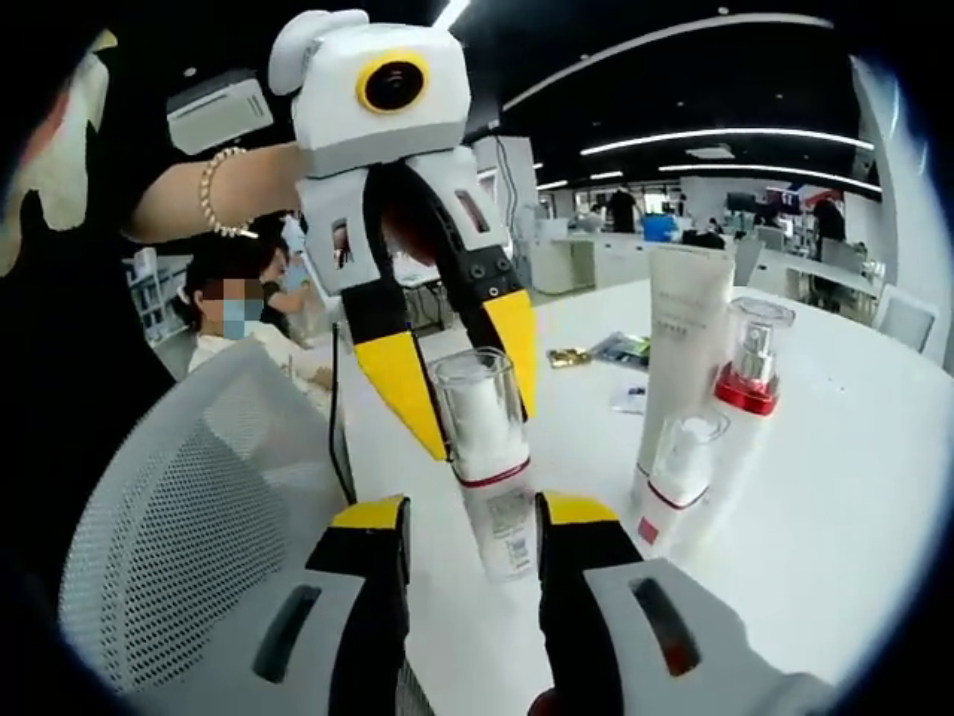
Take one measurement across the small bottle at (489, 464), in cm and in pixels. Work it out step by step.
Physical size ≈ 2.8 cm
Endpoints: (454, 472), (528, 456)
Size in pixels = √((528 - 454)² + (472 - 456)²) = 76 px
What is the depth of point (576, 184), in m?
4.72
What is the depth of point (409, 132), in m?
0.11
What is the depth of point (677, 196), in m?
4.05
